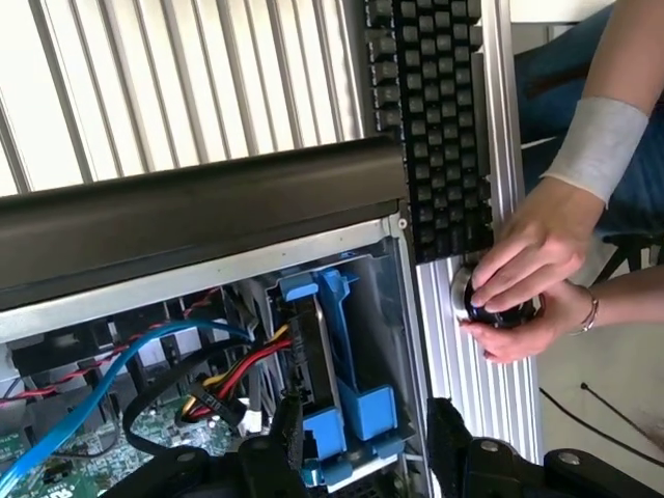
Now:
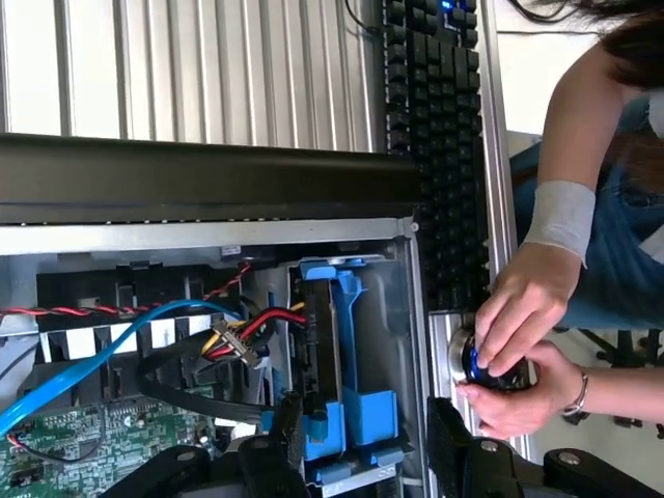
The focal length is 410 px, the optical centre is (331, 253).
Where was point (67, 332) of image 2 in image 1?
[51, 371]
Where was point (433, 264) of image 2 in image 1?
[430, 211]
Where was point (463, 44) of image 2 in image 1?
out of view
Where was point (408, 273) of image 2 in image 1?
[398, 272]
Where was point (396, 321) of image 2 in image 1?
[390, 310]
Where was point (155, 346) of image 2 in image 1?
[145, 364]
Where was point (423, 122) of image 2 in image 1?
[413, 47]
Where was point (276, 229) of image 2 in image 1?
[247, 262]
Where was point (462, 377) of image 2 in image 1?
[465, 315]
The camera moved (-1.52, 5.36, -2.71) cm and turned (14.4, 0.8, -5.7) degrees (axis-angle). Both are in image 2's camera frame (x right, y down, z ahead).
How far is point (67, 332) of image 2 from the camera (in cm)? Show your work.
Same point in image 1: (51, 371)
Lens distortion: small
Without the rotation = (51, 371) rotated by (-14.4, -0.8, 5.7) degrees = (-5, 462)
Parallax in y = 462 - 332 = 130 px
Pixels from centre = 462 - 253 = 209 px
Depth = (focal length · move down - pixels from centre · move ahead) / parallax = (410 · 5.36 - 209 · (-2.71)) / 130 = (2197.6 - (-566.39)) / 130 = 2763.99 / 130 = 21.3 cm
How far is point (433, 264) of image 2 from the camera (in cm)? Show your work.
Same point in image 1: (430, 211)
Lens distortion: small
Without the rotation = (430, 211) rotated by (-14.4, -0.8, 5.7) degrees = (423, 324)
Parallax in y = 324 - 264 = 60 px
Pixels from centre = 324 - 253 = 71 px
Depth = (focal length · move down - pixels from centre · move ahead) / parallax = (410 · 5.36 - 71 · (-2.71)) / 60 = (2197.6 - (-192.41)) / 60 = 2390.01 / 60 = 39.8 cm
